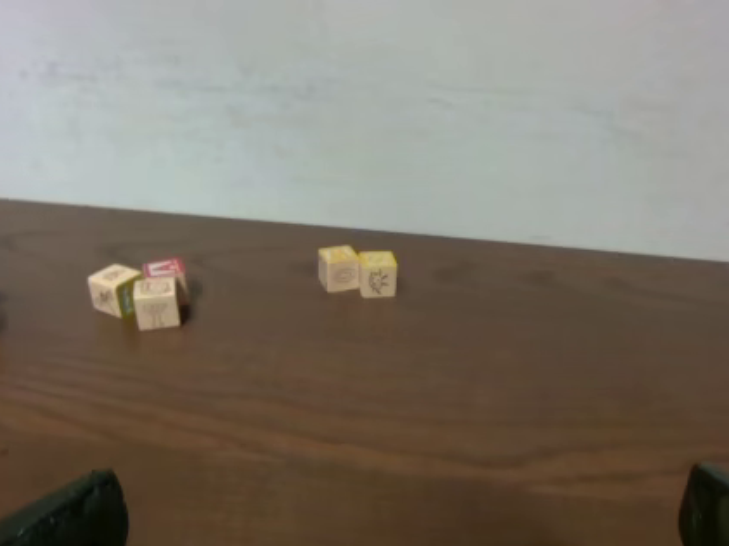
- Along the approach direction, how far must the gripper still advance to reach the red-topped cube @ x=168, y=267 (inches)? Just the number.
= 13.8
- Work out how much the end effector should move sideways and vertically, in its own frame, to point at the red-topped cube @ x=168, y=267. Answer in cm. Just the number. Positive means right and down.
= -18.1, 8.5
